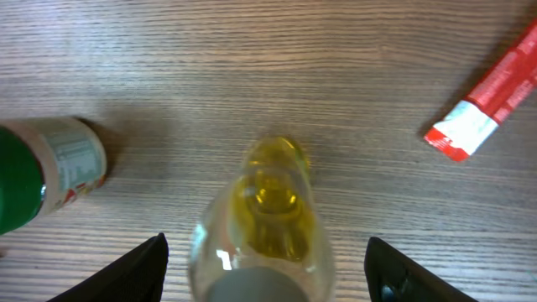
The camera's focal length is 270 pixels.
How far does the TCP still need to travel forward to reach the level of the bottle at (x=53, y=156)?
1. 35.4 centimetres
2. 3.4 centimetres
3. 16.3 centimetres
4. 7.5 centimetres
4. 7.5 centimetres
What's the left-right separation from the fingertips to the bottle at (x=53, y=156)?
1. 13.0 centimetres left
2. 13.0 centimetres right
1. 13.0 centimetres left
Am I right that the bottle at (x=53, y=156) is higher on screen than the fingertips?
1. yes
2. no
1. yes
